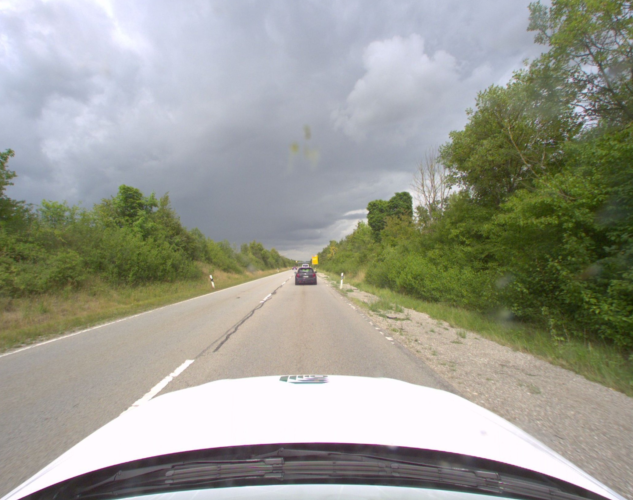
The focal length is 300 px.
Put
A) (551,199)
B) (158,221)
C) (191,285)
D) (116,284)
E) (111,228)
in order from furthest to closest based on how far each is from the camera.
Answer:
(158,221) > (191,285) > (111,228) > (116,284) > (551,199)

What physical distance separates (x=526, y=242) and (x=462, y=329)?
10.6ft

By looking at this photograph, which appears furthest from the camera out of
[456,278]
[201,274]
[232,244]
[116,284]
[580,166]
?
[232,244]

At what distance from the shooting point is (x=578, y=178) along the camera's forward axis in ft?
23.1

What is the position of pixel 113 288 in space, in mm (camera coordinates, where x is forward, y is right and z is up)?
(14794, -10658, -2014)

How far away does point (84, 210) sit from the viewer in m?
16.9

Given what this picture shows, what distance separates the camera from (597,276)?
18.6 feet

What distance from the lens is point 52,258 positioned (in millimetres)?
11915

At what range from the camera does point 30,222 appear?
42.5 feet

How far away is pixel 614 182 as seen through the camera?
6.18 metres

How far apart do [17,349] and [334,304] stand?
9.00 metres

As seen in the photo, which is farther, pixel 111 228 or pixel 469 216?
pixel 111 228

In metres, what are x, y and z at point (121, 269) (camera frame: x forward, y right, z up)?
(15.82, -10.94, -1.06)

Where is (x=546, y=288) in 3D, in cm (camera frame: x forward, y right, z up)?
(756, 559, -94)

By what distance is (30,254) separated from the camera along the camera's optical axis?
1150 cm

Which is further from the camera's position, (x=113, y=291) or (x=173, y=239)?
(x=173, y=239)

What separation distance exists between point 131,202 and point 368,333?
68.7 ft

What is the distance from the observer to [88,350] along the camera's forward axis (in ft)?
17.0

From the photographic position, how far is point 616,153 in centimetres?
576

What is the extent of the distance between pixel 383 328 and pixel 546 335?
323cm

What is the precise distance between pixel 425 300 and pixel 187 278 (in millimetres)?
18999

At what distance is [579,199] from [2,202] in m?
22.7
